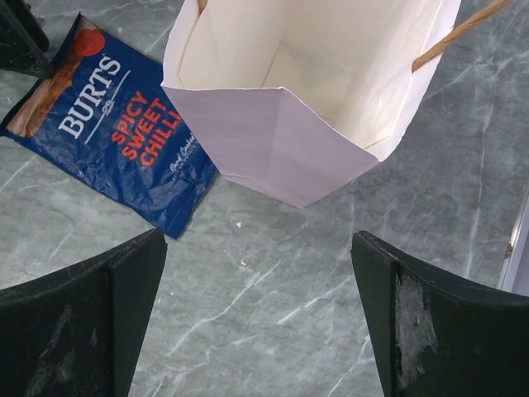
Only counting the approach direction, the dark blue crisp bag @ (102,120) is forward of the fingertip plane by 6 in.
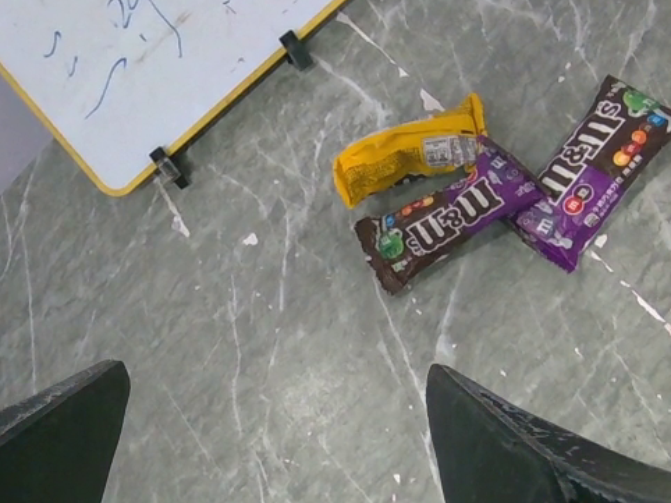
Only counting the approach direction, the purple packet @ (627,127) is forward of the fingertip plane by 9 in.
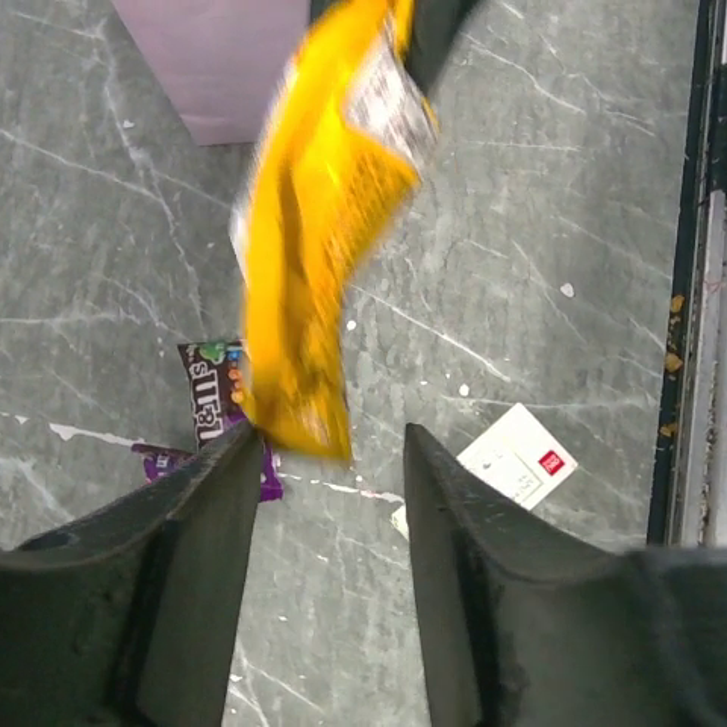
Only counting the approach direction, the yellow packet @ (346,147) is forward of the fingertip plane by 1 in.
